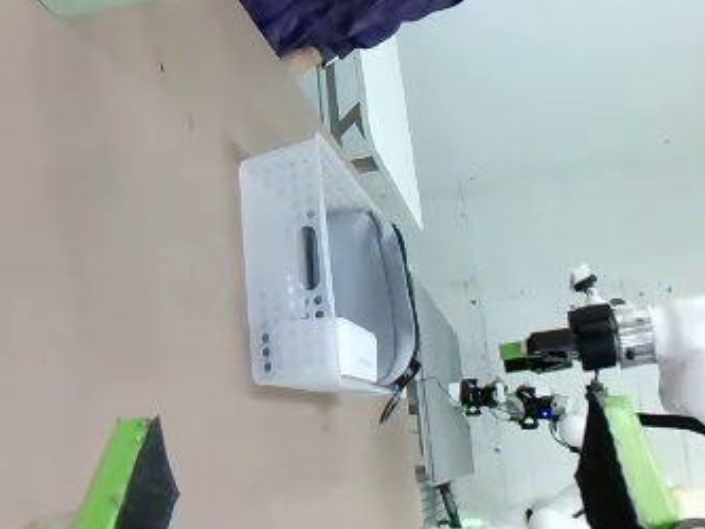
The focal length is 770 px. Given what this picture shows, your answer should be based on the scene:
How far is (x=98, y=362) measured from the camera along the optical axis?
1.296ft

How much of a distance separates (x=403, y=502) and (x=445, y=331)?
147.9 cm

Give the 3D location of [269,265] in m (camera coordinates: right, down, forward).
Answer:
(-0.067, 0.001, 0.624)

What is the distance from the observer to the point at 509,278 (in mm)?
3640

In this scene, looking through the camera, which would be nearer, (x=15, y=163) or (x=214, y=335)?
(x=15, y=163)

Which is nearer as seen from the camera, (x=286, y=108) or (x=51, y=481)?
(x=51, y=481)

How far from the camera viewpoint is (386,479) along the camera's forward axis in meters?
1.040

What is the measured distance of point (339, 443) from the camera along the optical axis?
838mm

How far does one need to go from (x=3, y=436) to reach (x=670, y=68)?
10.884 ft

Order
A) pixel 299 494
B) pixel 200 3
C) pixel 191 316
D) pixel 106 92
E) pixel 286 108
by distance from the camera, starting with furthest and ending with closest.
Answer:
pixel 286 108 → pixel 299 494 → pixel 200 3 → pixel 191 316 → pixel 106 92

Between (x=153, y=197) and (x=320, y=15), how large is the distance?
47.2cm

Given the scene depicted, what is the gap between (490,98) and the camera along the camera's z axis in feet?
10.882

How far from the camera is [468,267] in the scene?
3.715 metres

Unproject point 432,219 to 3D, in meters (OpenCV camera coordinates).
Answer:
(0.406, -0.226, 3.841)

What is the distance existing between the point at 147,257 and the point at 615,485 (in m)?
0.388

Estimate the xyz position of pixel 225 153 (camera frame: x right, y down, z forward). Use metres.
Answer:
(-0.105, -0.091, 0.622)

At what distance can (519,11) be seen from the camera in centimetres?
283.7

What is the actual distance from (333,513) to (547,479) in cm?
267.8

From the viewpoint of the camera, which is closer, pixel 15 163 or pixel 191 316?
pixel 15 163

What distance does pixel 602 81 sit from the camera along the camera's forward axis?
3.190 meters

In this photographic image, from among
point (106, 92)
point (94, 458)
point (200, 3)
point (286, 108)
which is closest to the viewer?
point (94, 458)

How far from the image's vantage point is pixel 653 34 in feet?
9.537

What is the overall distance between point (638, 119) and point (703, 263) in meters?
0.748
